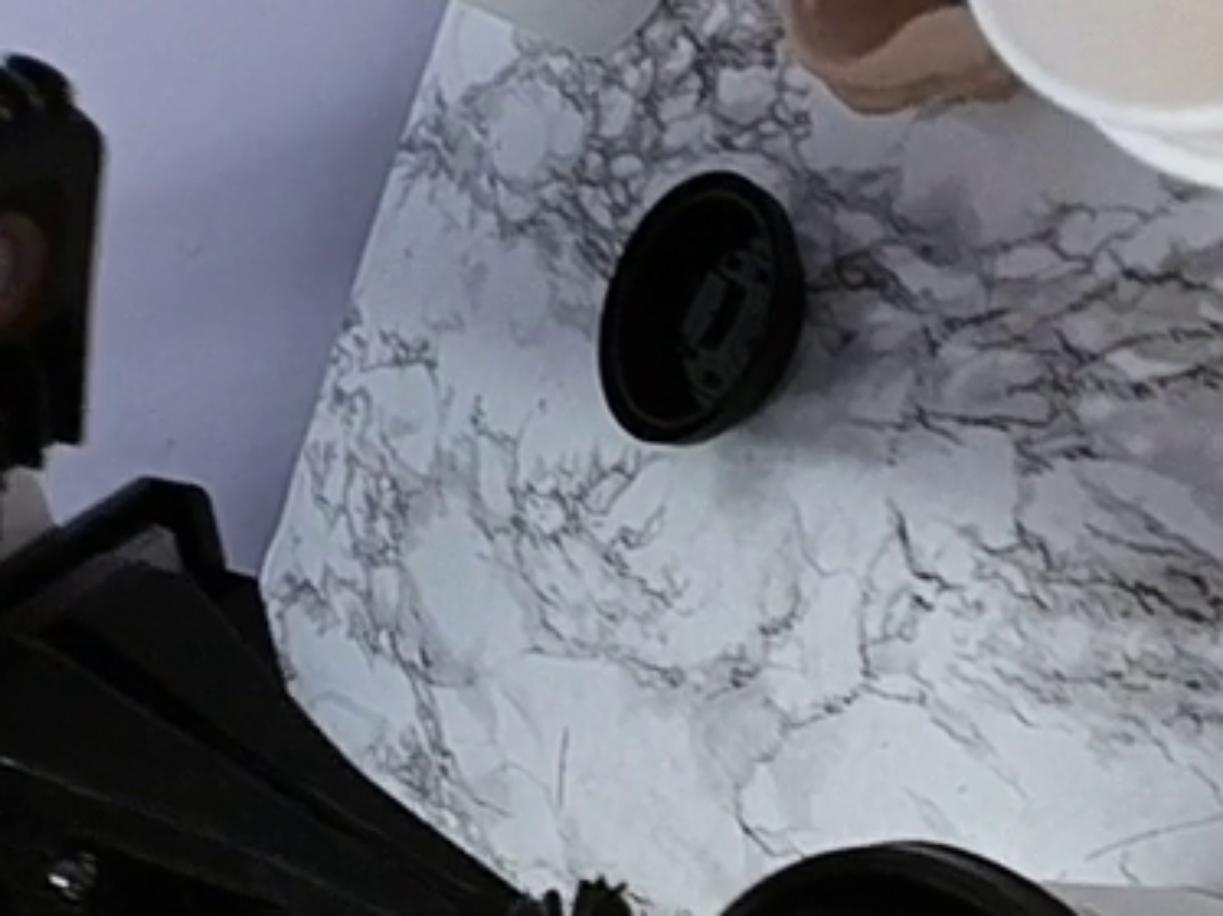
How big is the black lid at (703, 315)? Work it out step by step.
True size: about 8.7 cm
Opposite edges: (661, 442), (748, 182)
Size in the image = sqrt((748 - 661)^2 + (442 - 182)^2) = 274 px
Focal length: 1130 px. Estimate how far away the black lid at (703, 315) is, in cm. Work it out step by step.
Depth = focal length * true size / size in the image = 1130 * 8.7 / 274 = 35.9 cm
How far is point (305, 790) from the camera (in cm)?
13.2
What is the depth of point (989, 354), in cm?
27.3
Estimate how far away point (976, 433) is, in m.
0.270
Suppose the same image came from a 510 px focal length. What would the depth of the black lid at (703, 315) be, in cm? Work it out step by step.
Depth = focal length * true size / size in the image = 510 * 8.7 / 274 = 16.2 cm
